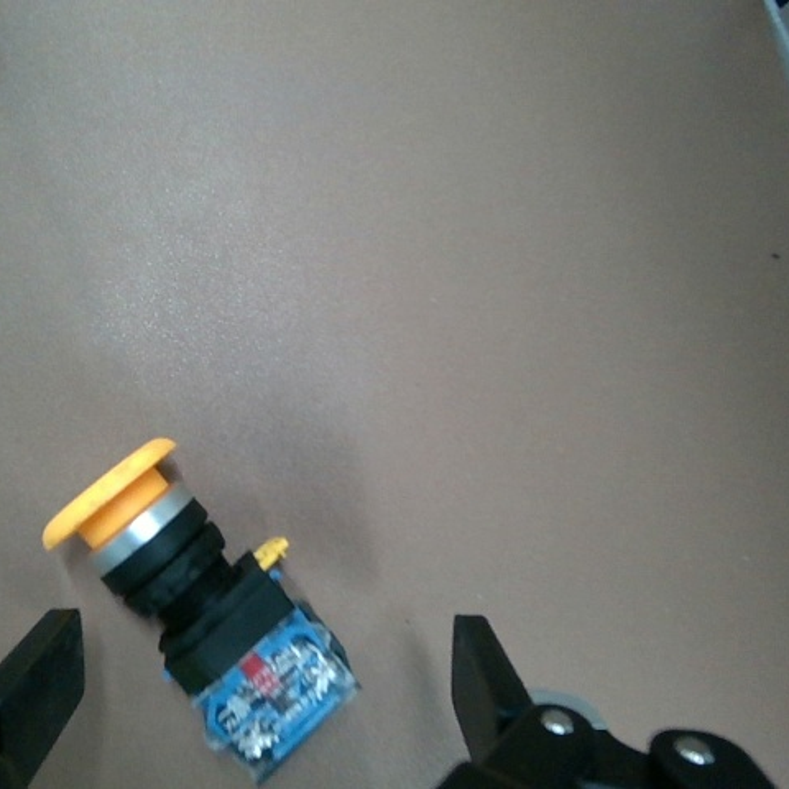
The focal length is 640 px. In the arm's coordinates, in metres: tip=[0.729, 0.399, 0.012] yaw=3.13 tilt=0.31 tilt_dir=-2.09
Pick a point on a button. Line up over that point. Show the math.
Button: at (188, 599)
Spot straight below the gripper: (272, 628)
Offset right in the picture: about -0.021 m
Offset up in the picture: about 0.011 m
Picture right, in the arm's axes = (cos(yaw), sin(yaw)) = (cos(3.13), sin(3.13)) = (-1.000, 0.012)
Picture up, in the arm's axes = (-sin(yaw), cos(yaw)) = (-0.012, -1.000)
Move = offset right * picture right + offset up * picture up = -0.021 * (-1.000, 0.012) + 0.011 * (-0.012, -1.000) = (0.021, -0.011) m
New position = tip + move = (0.729, 0.399) + (0.021, -0.011) = (0.750, 0.388) m
Distance to move = sqrt(0.021^2 + (-0.011)^2) = 0.024 m
Already lined up (within 0.02 m)? 0.024 >= 0.02, so no
